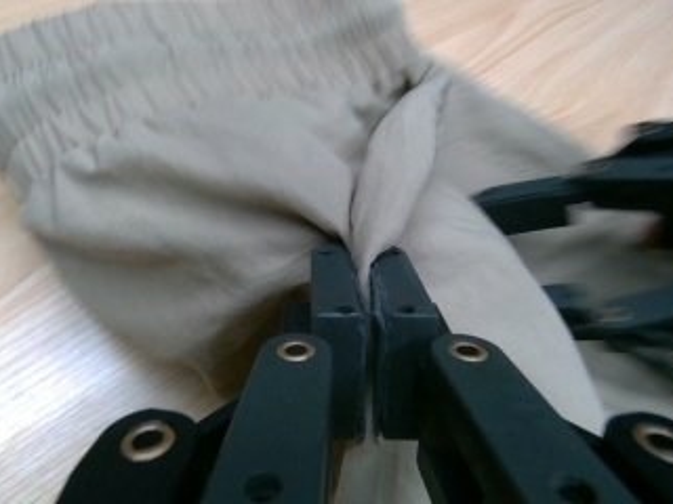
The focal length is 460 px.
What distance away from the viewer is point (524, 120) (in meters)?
0.24

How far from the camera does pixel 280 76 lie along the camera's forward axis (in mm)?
186

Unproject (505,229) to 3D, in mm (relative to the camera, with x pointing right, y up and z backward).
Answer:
(70, 9, -194)

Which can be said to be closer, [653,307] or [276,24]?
[653,307]

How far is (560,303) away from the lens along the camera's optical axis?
0.14 m

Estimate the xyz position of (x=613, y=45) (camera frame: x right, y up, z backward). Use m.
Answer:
(0.184, 0.139, -0.315)

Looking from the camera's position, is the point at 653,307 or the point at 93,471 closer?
the point at 93,471

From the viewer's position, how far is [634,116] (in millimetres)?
280

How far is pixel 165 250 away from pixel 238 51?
103 mm

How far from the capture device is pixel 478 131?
232 mm

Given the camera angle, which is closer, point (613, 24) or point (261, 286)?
point (261, 286)

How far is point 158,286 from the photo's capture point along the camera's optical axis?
0.409ft

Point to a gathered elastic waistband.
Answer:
(179,74)

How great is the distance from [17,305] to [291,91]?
129mm

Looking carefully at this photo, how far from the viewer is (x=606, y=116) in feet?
0.90

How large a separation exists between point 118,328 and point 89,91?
0.08 m

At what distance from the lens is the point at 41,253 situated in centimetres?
16.1

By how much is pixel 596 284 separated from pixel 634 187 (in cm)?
5.1
